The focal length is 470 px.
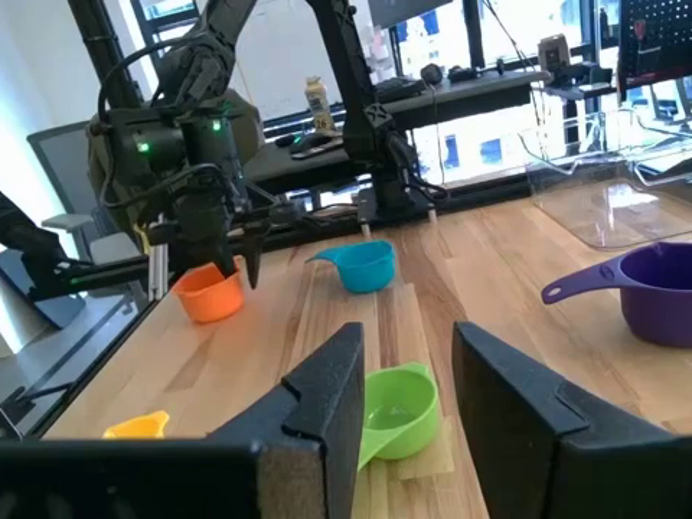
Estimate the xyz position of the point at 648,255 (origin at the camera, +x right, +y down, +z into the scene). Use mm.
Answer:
(252, -3, 377)

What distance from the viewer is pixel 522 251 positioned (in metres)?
0.559

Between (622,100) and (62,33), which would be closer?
(622,100)

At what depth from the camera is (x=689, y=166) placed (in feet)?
1.631

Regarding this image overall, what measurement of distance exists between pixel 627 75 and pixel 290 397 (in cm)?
251.3

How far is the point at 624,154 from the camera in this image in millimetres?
486

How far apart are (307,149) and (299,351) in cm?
87.1

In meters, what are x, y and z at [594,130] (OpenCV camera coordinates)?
(0.392, -0.203, 0.717)

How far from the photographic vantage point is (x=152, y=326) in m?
0.616

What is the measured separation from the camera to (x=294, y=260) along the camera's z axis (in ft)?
2.361

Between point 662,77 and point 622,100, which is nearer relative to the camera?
point 662,77

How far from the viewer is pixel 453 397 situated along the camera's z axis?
1.170 feet

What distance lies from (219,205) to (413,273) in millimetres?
241

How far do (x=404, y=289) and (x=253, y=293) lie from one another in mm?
215

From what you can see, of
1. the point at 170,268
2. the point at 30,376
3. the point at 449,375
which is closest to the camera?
the point at 449,375

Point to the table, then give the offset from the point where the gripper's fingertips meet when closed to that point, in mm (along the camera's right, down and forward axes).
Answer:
(245, 372), offset (-112, 91, 350)

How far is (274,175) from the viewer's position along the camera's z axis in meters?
1.115

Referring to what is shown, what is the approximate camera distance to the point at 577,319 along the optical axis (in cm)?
40.6
